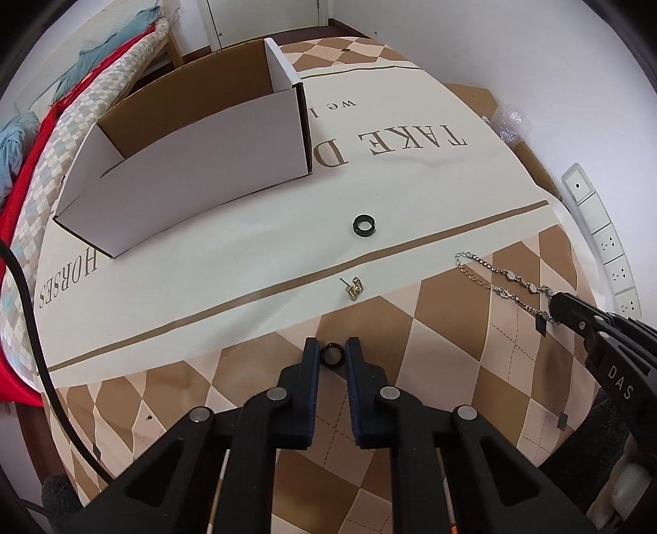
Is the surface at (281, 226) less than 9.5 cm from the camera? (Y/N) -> N
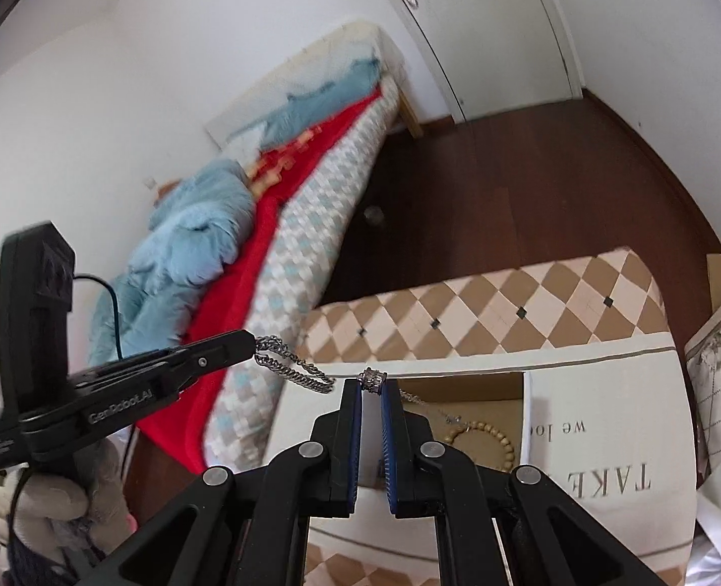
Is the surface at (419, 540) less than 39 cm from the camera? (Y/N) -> Y
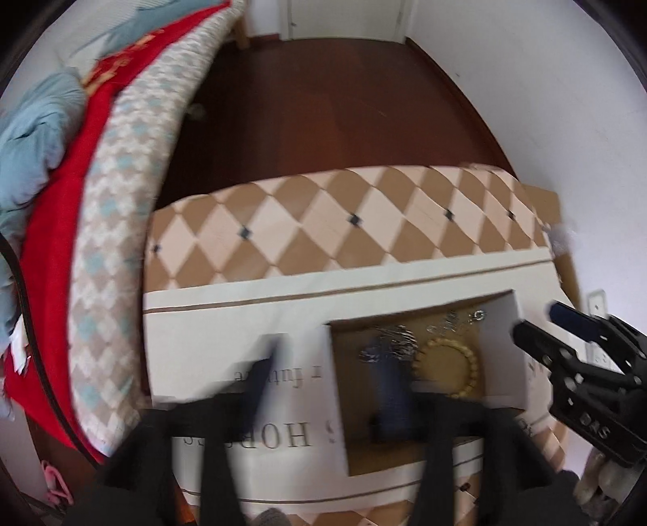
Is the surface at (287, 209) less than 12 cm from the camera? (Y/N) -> N
